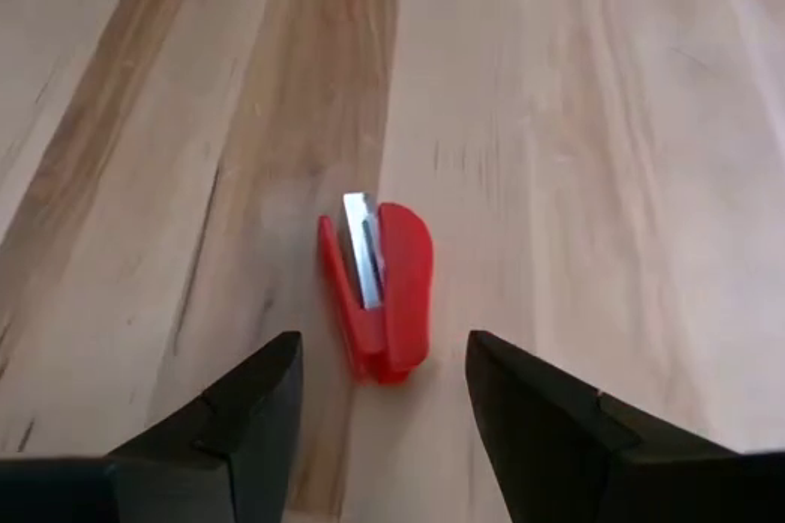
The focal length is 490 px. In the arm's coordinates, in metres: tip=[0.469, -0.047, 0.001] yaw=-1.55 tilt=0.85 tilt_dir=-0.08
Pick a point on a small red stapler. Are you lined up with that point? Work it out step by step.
Small red stapler: at (377, 289)
Spot straight below the gripper: (392, 349)
Offset right in the picture ≈ -0.005 m
Offset up in the picture ≈ 0.010 m
Picture right, in the arm's axes = (cos(yaw), sin(yaw)) = (cos(-1.55), sin(-1.55)) = (0.021, -1.000)
Picture up, in the arm's axes = (-sin(yaw), cos(yaw)) = (1.000, 0.021)
Move = offset right × picture right + offset up × picture up = -0.005 × (0.021, -1.000) + 0.010 × (1.000, 0.021) = (0.010, 0.005) m
Goal = tip + move = (0.469, -0.047) + (0.010, 0.005) = (0.479, -0.042) m
Length of the move = √(0.010² + 0.005²) = 0.011 m
Lined up (within 0.02 m)? 0.011 < 0.02, so yes
